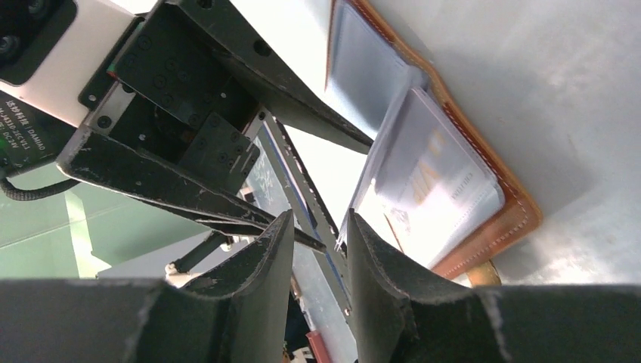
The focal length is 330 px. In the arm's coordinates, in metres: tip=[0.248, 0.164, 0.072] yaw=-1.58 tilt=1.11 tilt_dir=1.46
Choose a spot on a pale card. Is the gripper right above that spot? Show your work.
Pale card: pixel (435, 177)
Spot straight below the gripper: (411, 181)
Gap right in the image ≈ 0.013 m
Gap up in the image ≈ 0.015 m
Image right, in the arm's axes = (cos(yaw), sin(yaw)) = (cos(-1.58), sin(-1.58)) = (-0.009, -1.000)
Image up, in the arm's axes = (-sin(yaw), cos(yaw)) = (1.000, -0.009)
Move = gap right × image right + gap up × image up = 0.013 × (-0.009, -1.000) + 0.015 × (1.000, -0.009) = (0.015, -0.013) m
Goal = tip + move = (0.248, 0.164) + (0.015, -0.013) = (0.263, 0.151) m
Distance to move = √(0.015² + (-0.013)²) = 0.01985 m
Lined up (within 0.02 m)? 0.01985 < 0.02, so yes
